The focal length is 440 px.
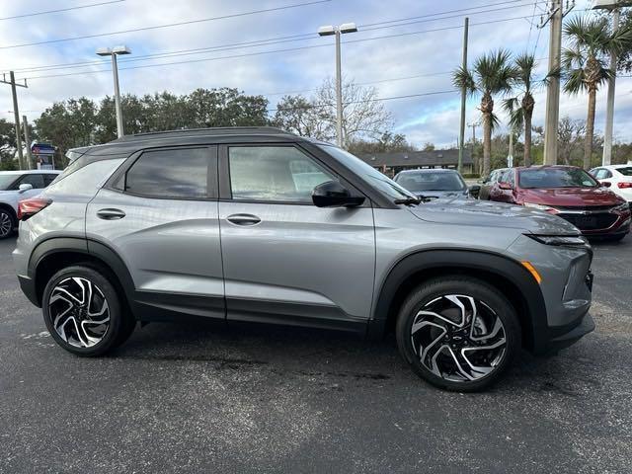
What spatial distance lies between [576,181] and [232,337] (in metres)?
7.87

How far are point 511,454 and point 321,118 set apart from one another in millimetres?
33709

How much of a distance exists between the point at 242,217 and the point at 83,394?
64.1 inches

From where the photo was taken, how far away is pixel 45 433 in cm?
259

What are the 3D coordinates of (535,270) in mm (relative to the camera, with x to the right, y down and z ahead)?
(1329, 200, 2672)

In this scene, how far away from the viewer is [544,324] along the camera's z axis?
8.91ft

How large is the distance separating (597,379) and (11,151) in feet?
262

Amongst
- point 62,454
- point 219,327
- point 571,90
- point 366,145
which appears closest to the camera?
point 62,454

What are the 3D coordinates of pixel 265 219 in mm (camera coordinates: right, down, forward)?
(-351, -119, 3045)

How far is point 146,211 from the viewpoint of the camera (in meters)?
3.29

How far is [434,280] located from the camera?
2.87 metres

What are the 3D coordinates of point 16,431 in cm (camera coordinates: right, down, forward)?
(-177, 115, 261)

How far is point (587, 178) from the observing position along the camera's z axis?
8938 millimetres

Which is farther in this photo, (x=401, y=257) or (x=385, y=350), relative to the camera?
(x=385, y=350)

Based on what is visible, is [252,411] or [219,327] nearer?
[252,411]

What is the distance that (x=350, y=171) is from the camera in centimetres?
307

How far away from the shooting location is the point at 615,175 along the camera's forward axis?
12320mm

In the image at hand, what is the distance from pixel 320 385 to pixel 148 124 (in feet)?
157

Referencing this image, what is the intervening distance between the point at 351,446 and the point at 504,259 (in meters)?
1.42

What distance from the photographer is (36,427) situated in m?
2.65

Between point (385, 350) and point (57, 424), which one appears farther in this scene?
point (385, 350)

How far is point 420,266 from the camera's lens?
279 centimetres

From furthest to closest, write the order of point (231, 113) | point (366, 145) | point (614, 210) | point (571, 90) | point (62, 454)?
1. point (366, 145)
2. point (231, 113)
3. point (571, 90)
4. point (614, 210)
5. point (62, 454)
